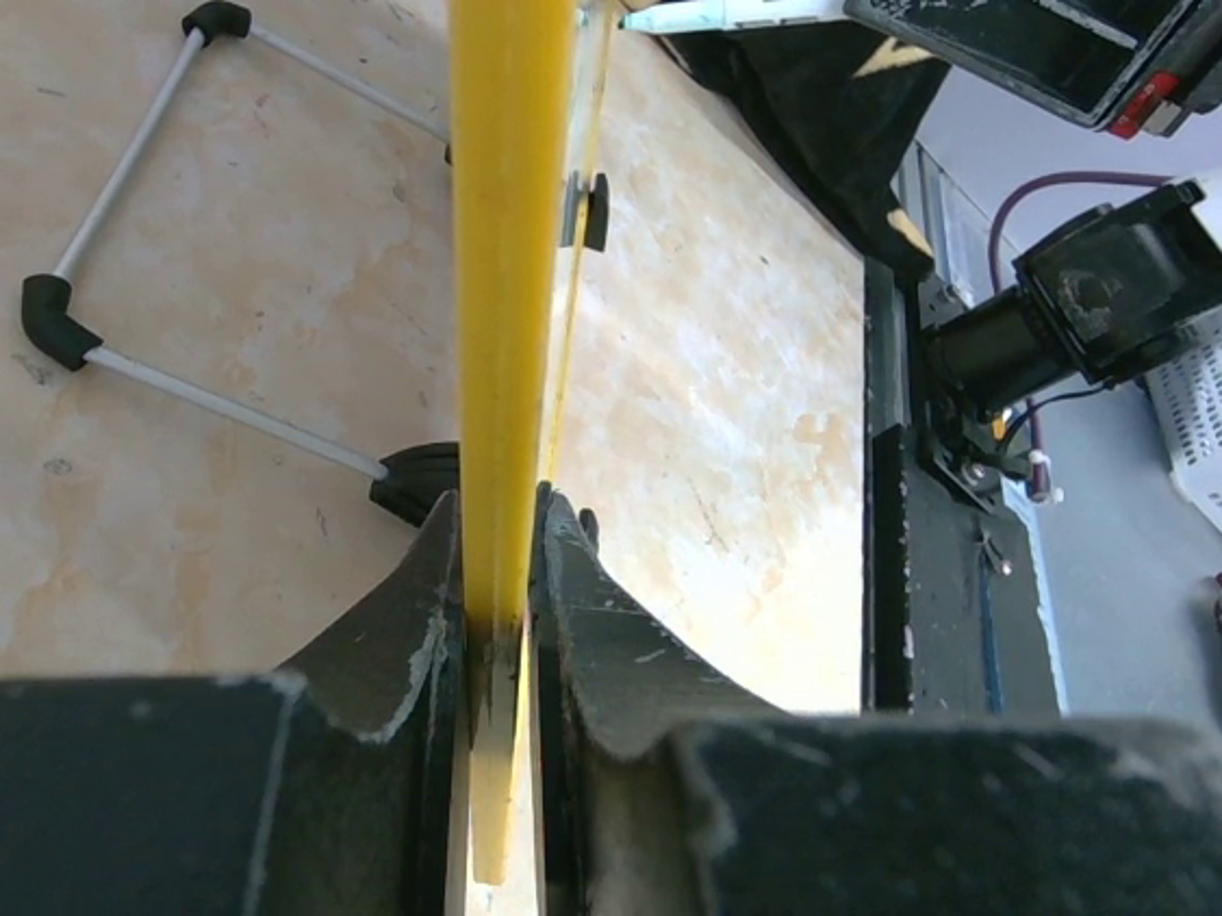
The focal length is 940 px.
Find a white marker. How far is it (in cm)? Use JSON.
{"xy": [793, 5], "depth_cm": 26.8}
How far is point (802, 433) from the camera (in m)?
0.445
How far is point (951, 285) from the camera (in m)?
0.640
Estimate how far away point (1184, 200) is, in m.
0.465
